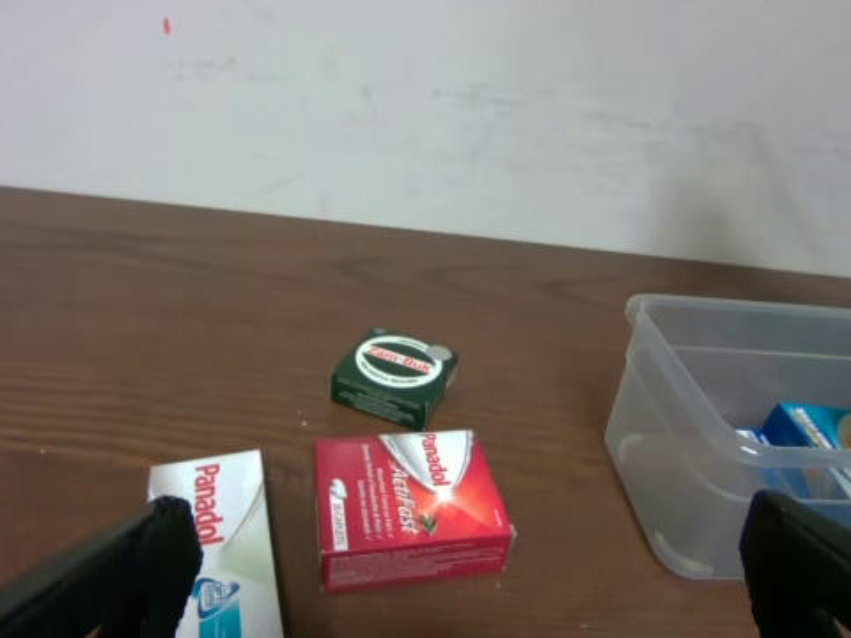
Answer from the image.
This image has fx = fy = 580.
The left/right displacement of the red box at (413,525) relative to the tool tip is 19mm left.
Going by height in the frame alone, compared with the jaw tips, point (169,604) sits lower.
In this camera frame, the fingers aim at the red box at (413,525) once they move down.
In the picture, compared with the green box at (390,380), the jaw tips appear lower.
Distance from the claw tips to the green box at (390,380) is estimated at 264mm.
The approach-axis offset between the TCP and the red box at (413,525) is 123mm.
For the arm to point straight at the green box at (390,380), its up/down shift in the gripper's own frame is 117mm down.
